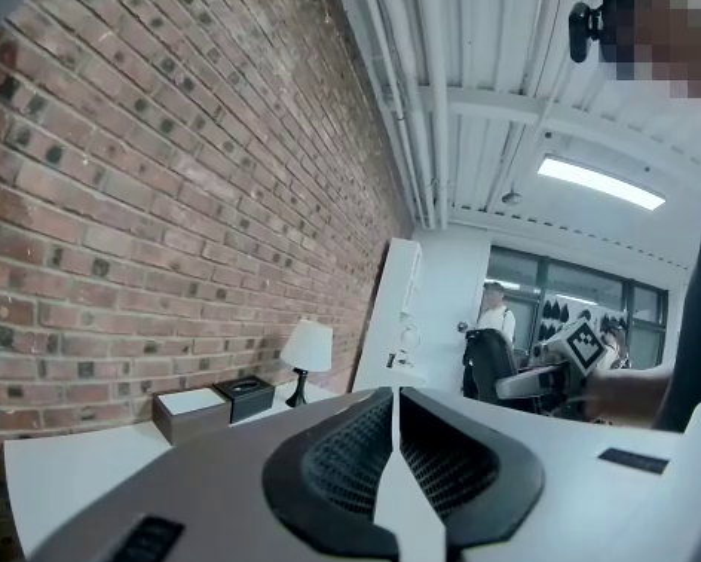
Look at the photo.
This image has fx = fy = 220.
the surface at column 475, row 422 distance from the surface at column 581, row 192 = 3253 mm.
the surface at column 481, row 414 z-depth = 73 mm.
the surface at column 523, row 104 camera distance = 1048 mm.
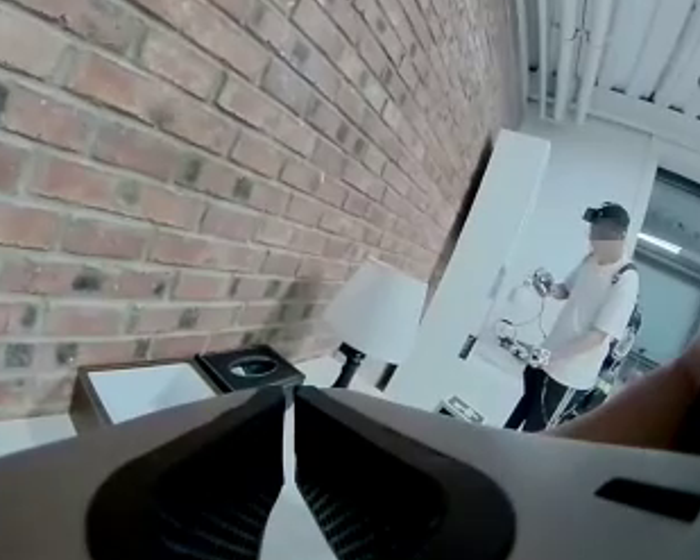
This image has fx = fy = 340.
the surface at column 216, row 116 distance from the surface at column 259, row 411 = 426 mm.
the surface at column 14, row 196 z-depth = 236 mm.
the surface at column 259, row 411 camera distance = 96 mm.
